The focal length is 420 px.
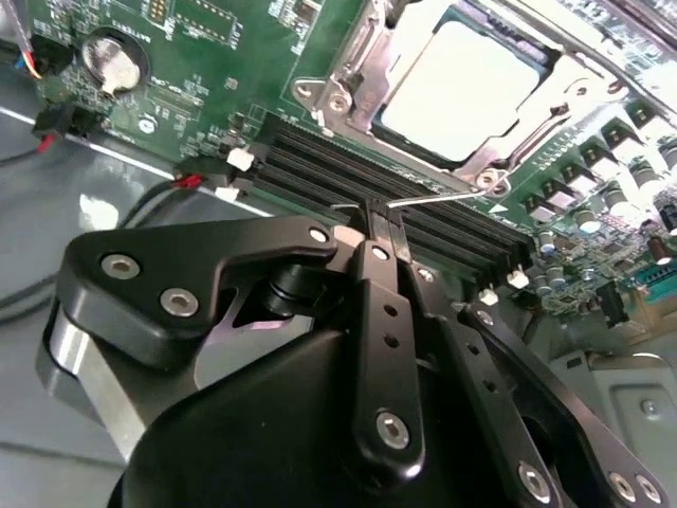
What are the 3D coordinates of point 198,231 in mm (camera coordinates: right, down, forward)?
(-30, -4, 91)

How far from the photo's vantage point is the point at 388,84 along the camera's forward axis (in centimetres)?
14.3

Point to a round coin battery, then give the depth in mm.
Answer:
[111, 62], 149 mm

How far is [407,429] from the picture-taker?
6.6 cm

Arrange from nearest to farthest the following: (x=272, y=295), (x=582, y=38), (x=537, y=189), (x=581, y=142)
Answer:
(x=272, y=295) → (x=582, y=38) → (x=581, y=142) → (x=537, y=189)

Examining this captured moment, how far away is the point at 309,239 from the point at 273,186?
0.087 meters

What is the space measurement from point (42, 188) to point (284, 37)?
0.358 ft

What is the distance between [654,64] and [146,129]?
18.9 centimetres

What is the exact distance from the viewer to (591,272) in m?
0.221

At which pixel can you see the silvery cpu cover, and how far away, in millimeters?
(344, 69), 142 millimeters

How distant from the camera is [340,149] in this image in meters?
0.174

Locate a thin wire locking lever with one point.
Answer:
(444,195)

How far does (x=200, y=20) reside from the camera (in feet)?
0.460

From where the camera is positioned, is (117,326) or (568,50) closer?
(117,326)

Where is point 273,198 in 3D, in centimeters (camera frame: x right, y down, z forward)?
(-3.0, -2.5, 19.9)

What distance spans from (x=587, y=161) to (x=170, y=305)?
164 mm

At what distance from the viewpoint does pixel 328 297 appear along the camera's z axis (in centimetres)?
11.6

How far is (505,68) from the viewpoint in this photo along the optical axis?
0.441 feet

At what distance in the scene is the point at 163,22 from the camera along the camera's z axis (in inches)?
5.59

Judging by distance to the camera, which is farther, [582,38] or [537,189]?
[537,189]
